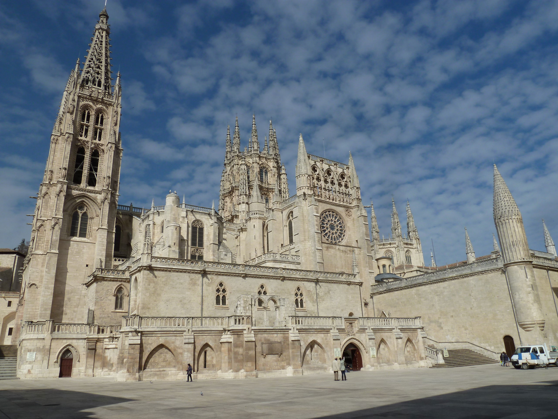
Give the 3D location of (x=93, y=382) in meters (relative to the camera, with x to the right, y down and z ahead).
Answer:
(-10.24, 9.53, 21.41)

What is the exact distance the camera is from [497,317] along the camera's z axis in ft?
91.2

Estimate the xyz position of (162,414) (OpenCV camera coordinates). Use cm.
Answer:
(-283, 495, 939)

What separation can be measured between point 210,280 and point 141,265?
5.33 metres

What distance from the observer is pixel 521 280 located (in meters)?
26.4

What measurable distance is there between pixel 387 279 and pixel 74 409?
36.5 meters

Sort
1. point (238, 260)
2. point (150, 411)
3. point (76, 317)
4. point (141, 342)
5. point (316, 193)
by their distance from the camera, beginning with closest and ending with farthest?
point (150, 411), point (141, 342), point (76, 317), point (316, 193), point (238, 260)

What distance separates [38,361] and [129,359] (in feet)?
35.9

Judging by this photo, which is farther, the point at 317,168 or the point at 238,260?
the point at 238,260

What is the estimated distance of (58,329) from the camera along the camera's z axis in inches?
1120

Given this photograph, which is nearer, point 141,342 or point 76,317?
point 141,342

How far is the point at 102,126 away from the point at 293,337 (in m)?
35.2

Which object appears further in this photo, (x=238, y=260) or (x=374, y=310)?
(x=238, y=260)

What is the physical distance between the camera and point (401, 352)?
28219 millimetres

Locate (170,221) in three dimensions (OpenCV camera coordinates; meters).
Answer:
(-10.73, 1.17, 38.19)

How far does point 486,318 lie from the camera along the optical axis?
28.4 metres

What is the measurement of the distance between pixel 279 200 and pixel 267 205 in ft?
71.5

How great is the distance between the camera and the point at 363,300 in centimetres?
3856

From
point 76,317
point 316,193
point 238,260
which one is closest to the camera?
point 76,317

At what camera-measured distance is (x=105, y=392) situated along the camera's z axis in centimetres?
1512

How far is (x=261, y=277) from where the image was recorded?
3222 centimetres

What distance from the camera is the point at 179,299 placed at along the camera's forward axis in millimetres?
27531

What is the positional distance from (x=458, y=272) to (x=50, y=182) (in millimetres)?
38924
